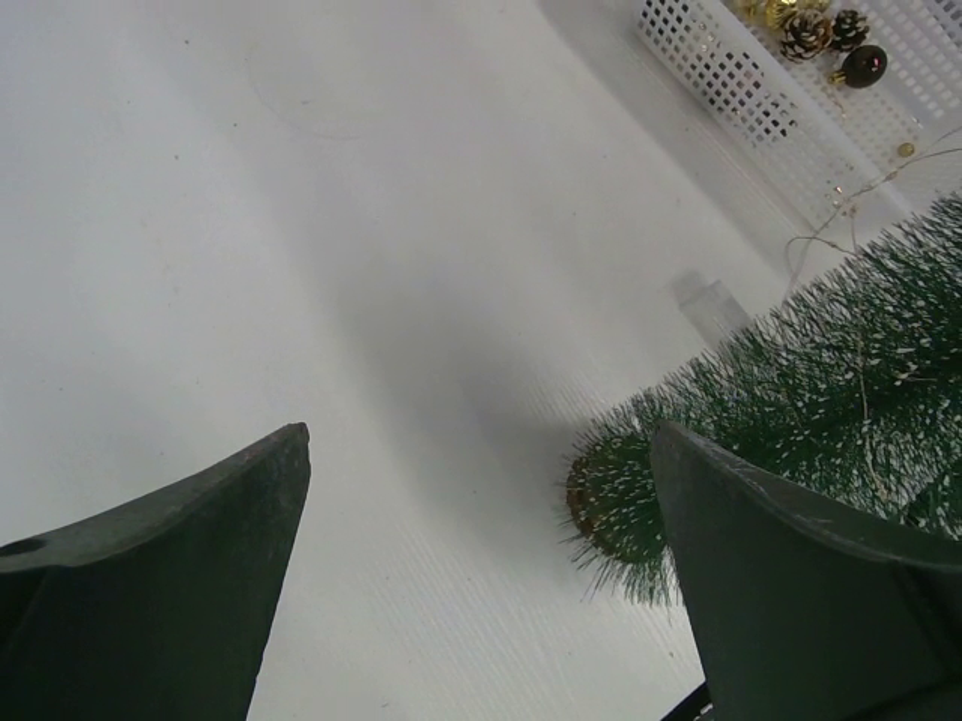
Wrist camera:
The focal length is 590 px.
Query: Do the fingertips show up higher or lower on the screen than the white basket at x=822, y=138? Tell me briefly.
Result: In the picture, the fingertips appear lower than the white basket at x=822, y=138.
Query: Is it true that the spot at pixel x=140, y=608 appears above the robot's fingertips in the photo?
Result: No.
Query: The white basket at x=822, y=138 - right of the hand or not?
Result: yes
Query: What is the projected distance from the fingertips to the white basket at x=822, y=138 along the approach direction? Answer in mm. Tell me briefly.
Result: Roughly 329 millimeters ahead of the tips.
